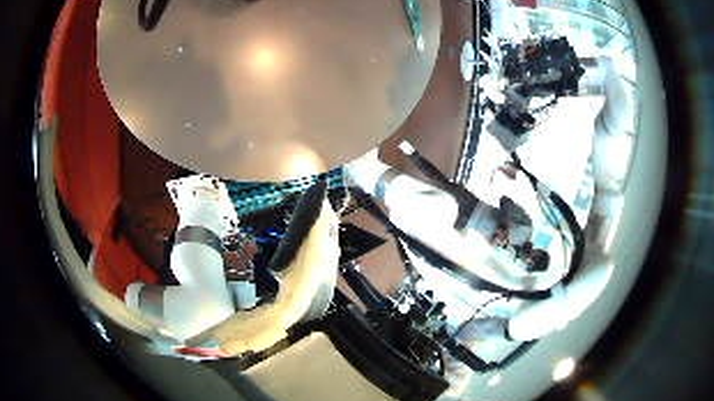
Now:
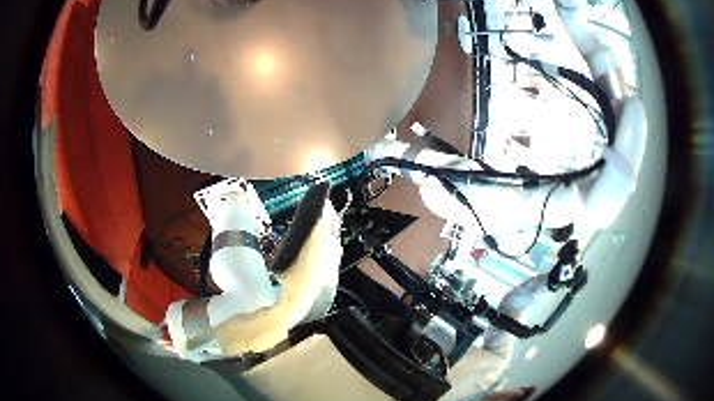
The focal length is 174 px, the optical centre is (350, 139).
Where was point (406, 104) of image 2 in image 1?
[396, 123]
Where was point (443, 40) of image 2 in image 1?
[442, 63]
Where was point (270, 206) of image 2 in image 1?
[239, 207]
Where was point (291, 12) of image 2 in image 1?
[288, 14]
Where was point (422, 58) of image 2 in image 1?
[417, 79]
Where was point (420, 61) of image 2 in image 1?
[415, 81]
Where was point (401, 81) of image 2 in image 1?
[392, 101]
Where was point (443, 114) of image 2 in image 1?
[432, 135]
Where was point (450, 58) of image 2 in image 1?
[446, 82]
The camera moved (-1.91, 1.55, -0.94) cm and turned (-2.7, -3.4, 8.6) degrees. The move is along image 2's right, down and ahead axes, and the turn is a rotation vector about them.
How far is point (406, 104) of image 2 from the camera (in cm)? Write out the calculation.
Match in image 1: (396, 123)
Lens distortion: small
With the camera's turn undone = (396, 123) rotated by (2.7, 3.4, -8.6) degrees = (404, 107)
Disparity in y = 107 - 104 = 3 px, too small to triangulate
Depth: about 48.4 cm
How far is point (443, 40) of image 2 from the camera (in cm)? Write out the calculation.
Match in image 1: (442, 63)
Lens distortion: too large to triangulate
Depth: about 181.3 cm
